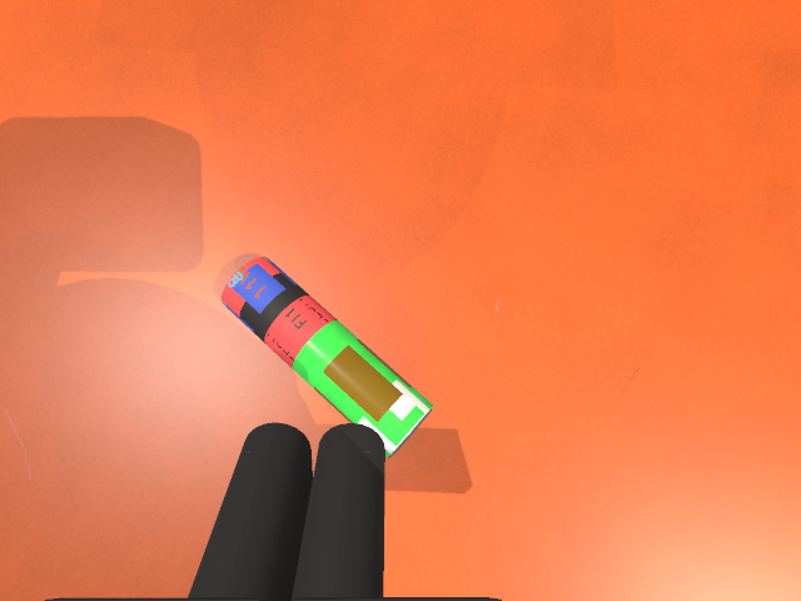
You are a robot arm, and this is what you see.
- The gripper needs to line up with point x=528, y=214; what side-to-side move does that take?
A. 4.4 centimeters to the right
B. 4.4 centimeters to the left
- A. 4.4 centimeters to the right
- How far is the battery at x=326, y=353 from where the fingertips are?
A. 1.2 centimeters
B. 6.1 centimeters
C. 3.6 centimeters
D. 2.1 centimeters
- C. 3.6 centimeters
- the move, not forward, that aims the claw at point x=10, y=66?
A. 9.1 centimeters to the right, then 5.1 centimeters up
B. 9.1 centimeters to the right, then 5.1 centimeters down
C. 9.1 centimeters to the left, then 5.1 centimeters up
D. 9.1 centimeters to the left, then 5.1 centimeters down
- C. 9.1 centimeters to the left, then 5.1 centimeters up
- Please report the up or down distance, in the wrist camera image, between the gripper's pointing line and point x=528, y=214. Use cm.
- 2.0 centimeters up
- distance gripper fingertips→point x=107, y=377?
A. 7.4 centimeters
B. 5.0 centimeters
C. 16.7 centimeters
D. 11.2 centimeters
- A. 7.4 centimeters
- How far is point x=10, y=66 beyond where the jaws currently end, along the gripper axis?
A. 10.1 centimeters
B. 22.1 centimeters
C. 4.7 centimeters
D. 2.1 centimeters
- A. 10.1 centimeters
